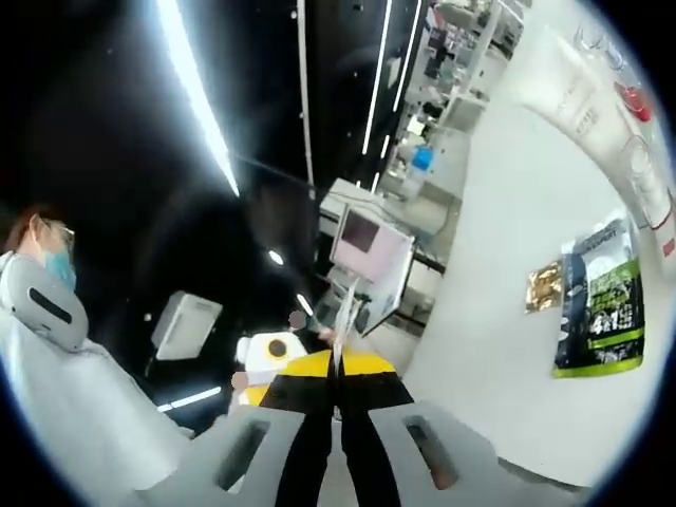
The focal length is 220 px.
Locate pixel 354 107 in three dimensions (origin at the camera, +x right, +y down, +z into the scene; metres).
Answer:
(0.373, -2.845, 3.670)

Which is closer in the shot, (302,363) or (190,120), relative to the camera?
(302,363)

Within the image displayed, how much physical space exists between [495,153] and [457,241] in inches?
12.51

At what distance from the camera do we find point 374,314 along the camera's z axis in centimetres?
73.6

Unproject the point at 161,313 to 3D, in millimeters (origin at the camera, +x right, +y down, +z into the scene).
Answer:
(-2109, 722, 2038)

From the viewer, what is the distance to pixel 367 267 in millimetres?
882

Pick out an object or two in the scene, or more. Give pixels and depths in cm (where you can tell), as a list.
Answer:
- small gold packet (544, 287)
- red cap (634, 101)
- green packet (602, 306)
- table (496, 211): 41.9 cm

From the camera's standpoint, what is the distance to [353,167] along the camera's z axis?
15.905 ft

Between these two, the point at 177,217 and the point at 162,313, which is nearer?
the point at 177,217

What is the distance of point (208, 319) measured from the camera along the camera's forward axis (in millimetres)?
2579

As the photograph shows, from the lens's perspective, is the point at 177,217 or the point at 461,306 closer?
the point at 461,306

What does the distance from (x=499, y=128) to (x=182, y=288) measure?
10.382ft

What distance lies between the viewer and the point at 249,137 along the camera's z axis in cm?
225.5

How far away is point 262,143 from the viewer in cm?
248.7

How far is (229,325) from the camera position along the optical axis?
11.773ft

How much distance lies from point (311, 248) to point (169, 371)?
3.392 metres

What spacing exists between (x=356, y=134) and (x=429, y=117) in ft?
5.266

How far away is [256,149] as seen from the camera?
2449 millimetres
